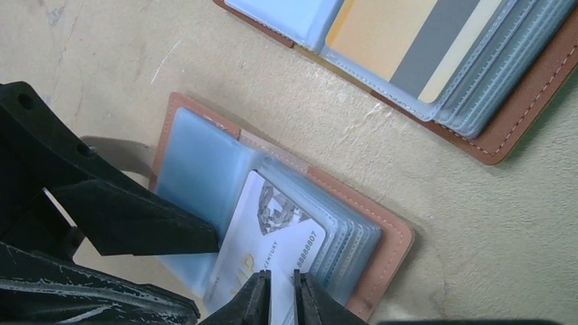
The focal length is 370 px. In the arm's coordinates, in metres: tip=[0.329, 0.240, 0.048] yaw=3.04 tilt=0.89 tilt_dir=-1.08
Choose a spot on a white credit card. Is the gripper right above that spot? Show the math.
White credit card: pixel (274, 238)
Where the gripper would land: (297, 259)
Gap right in the picture ≈ -0.015 m
Gap up in the picture ≈ 0.008 m
Picture right, in the arm's axes = (cos(yaw), sin(yaw)) = (cos(3.04), sin(3.04)) = (-0.995, 0.101)
Picture up, in the arm's axes = (-sin(yaw), cos(yaw)) = (-0.101, -0.995)
Move = gap right × picture right + gap up × picture up = -0.015 × (-0.995, 0.101) + 0.008 × (-0.101, -0.995) = (0.014, -0.009) m
Goal = tip + move = (0.329, 0.240) + (0.014, -0.009) = (0.343, 0.231) m
Length of the move = √(0.014² + (-0.009)²) = 0.017 m
Lined up (within 0.02 m)? 0.017 < 0.02, so yes
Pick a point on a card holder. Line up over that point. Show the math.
Card holder: pixel (512, 114)
Where the gripper would land: (297, 259)
Gap right in the picture ≈ 0.075 m
Gap up in the picture ≈ 0.058 m
Picture right, in the arm's axes = (cos(yaw), sin(yaw)) = (cos(3.04), sin(3.04)) = (-0.995, 0.101)
Picture up, in the arm's axes = (-sin(yaw), cos(yaw)) = (-0.101, -0.995)
Move = gap right × picture right + gap up × picture up = 0.075 × (-0.995, 0.101) + 0.058 × (-0.101, -0.995) = (-0.080, -0.050) m
Goal = tip + move = (0.329, 0.240) + (-0.080, -0.050) = (0.249, 0.190) m
Length of the move = √((-0.080)² + (-0.050)²) = 0.094 m
Lined up already (within 0.02 m)? 0.094 ≥ 0.02, so no
